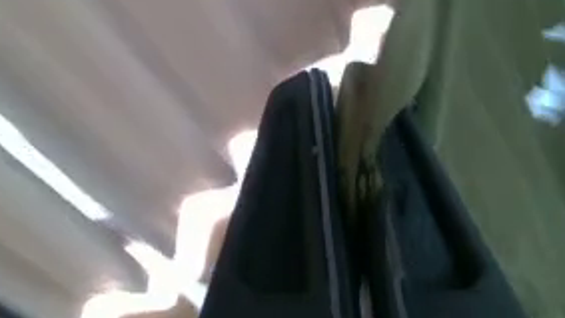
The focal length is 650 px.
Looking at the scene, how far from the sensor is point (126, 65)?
1.04 metres

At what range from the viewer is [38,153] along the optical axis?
3.276 feet

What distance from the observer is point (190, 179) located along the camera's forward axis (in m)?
1.28

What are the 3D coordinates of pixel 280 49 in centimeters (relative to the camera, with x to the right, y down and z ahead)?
(-0.9, -21.5, 126.6)

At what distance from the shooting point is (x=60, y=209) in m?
1.07

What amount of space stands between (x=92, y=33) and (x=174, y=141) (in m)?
0.29

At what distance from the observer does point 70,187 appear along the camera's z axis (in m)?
1.07

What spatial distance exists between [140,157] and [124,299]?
30.8 centimetres

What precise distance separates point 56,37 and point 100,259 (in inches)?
17.04

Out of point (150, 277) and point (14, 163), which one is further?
point (150, 277)

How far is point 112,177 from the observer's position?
1139 mm

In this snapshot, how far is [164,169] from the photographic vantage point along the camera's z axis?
1.22m

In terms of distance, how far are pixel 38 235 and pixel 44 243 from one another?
2.7cm

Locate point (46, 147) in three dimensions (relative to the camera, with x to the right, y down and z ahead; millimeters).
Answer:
(-364, -20, 1008)

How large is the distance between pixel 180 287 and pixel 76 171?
36.3cm

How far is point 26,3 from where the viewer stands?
2.907 ft

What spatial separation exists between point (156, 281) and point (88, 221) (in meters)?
0.24

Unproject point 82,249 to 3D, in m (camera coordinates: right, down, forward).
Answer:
(-0.351, 0.154, 1.157)

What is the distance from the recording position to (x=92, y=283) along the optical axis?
48.80 inches
